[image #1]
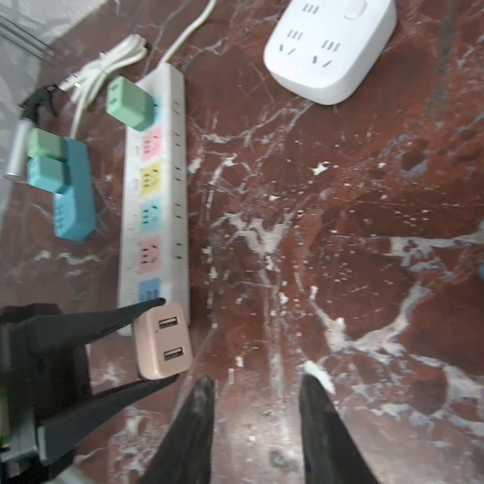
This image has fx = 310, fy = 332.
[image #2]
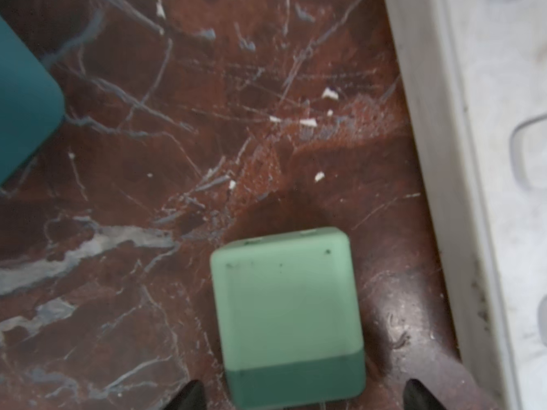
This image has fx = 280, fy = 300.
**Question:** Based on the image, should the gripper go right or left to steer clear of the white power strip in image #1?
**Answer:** right

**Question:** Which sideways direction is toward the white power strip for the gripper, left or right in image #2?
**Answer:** right

